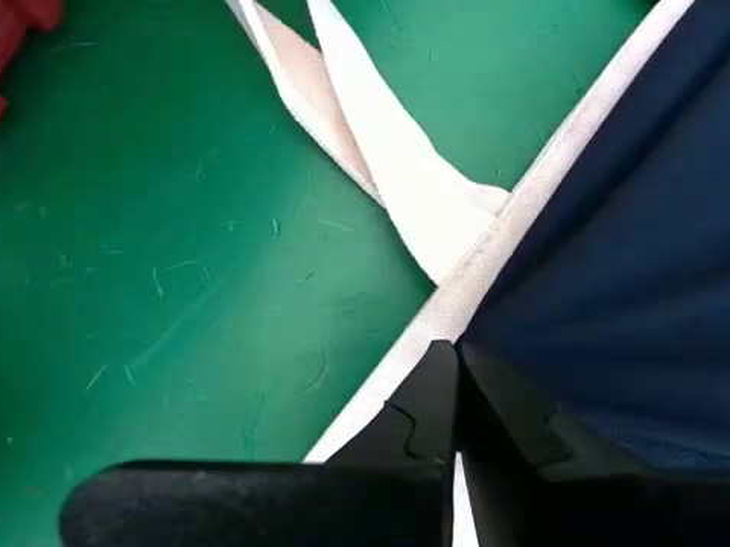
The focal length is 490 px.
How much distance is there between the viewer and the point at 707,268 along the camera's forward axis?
141 millimetres

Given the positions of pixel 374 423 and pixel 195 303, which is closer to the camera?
pixel 374 423

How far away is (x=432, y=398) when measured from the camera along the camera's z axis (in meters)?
0.07

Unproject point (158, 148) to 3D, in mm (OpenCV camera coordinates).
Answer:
(-59, -36, 146)

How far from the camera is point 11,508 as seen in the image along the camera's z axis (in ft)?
0.44

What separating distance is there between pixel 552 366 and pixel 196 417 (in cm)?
10.0

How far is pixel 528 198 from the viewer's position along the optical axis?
0.14 m

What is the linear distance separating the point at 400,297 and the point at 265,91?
0.07 m

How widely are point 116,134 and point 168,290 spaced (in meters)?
0.05

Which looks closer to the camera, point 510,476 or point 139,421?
point 510,476

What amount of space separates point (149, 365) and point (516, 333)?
102 mm

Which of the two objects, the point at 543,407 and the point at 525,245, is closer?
the point at 543,407

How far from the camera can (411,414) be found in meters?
0.07

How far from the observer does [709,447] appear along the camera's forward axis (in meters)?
0.13

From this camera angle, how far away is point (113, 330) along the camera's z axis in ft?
0.46

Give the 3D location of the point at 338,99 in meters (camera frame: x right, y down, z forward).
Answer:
(-0.008, -0.052, 0.147)

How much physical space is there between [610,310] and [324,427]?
0.09m

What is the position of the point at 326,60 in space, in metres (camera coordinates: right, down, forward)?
(-0.011, -0.063, 0.147)

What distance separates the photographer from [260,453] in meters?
0.14

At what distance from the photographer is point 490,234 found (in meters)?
0.14

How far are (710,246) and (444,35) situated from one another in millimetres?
104
